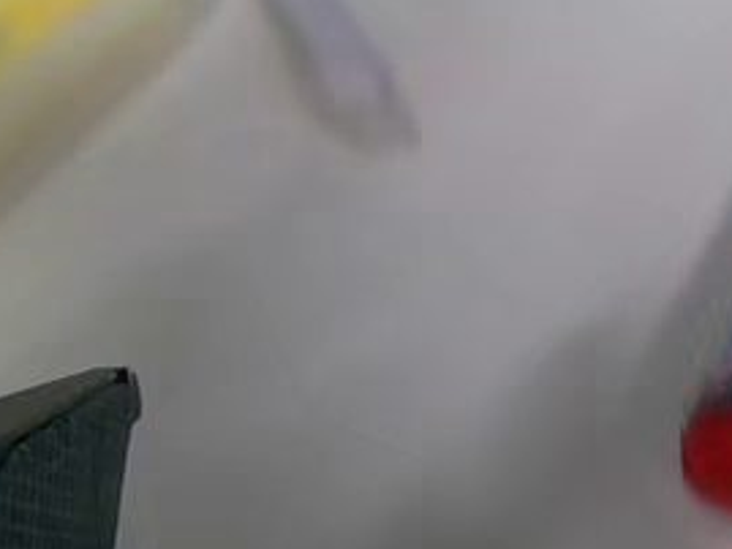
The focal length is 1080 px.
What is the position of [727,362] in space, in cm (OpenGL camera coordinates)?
(5.1, -1.2, -14.9)

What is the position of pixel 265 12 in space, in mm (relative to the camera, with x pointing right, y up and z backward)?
(-19, 50, -211)

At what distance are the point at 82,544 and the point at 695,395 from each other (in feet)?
0.334

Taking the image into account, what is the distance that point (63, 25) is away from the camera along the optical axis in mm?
185

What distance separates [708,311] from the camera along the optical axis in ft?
0.556

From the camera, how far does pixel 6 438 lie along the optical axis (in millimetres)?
77

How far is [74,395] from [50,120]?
105mm

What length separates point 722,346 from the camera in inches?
6.49

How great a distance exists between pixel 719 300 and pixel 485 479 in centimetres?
5.3

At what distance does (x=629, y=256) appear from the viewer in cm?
17.6

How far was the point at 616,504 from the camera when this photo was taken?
0.476ft

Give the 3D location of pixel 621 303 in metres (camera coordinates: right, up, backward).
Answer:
(0.041, -0.005, -0.169)

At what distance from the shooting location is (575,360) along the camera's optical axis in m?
0.162

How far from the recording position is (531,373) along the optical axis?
6.28 inches

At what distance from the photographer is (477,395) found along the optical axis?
6.16 inches
